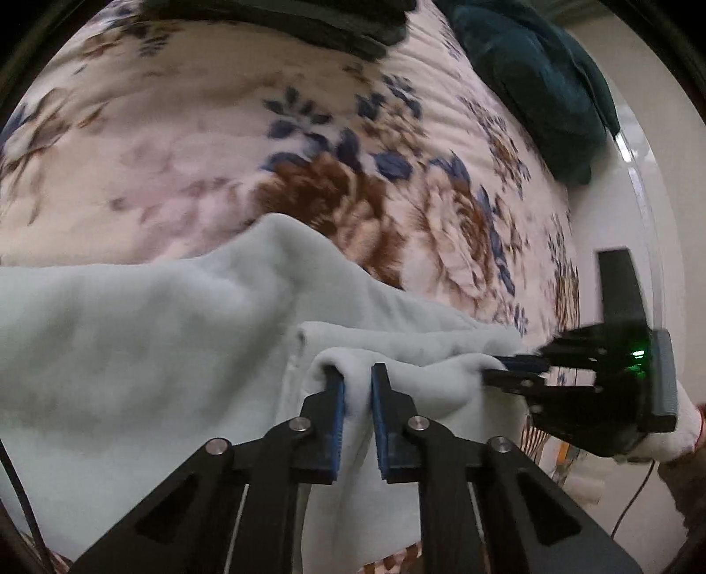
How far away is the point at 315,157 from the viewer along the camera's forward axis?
0.698 feet

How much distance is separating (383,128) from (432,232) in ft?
0.42

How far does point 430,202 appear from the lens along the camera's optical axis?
268mm

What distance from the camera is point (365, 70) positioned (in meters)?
0.23

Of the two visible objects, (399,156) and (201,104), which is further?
(399,156)

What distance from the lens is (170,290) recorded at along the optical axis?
111 millimetres

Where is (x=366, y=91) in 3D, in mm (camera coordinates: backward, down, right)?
(-235, -238, 17)

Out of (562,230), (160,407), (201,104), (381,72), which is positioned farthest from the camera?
(562,230)

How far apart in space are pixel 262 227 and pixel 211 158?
0.301 ft

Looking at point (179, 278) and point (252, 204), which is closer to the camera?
point (179, 278)

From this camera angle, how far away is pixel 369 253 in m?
0.23

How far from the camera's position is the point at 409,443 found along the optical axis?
0.239 ft

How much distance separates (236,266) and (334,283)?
0.195 ft

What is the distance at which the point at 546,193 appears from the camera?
49.6cm

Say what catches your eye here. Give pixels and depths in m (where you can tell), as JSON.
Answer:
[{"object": "dark teal cushion", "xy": [542, 79]}, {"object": "pale mint fleece pants", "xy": [146, 335], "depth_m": 0.103}, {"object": "floral blanket", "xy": [308, 146], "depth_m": 0.210}]

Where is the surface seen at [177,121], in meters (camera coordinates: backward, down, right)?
(-0.148, -0.148, -0.143)

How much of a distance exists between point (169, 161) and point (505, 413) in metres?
0.33

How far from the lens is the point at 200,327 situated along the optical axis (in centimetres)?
12.0
